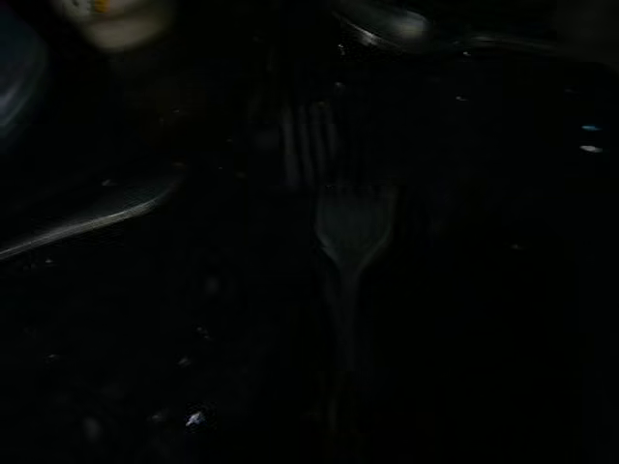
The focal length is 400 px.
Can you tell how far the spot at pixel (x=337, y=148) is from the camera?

12.1 centimetres

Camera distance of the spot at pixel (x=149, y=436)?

7.9 centimetres

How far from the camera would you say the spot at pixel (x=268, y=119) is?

14.4 centimetres

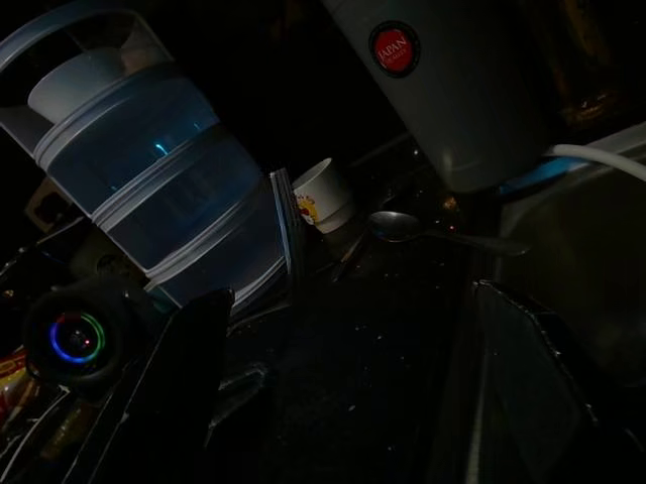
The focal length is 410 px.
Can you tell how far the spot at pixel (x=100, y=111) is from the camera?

48.2 centimetres

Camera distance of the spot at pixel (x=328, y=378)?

30.8 centimetres

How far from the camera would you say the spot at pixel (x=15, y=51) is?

43.5 centimetres

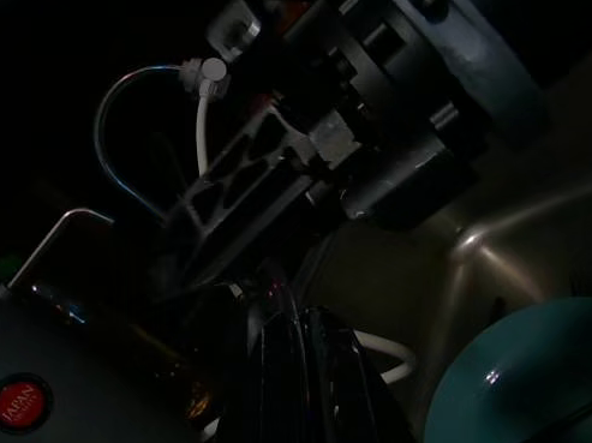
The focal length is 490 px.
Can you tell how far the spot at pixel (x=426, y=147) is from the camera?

10.8 centimetres

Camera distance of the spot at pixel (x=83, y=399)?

38.6 centimetres

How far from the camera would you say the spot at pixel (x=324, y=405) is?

7.6 centimetres

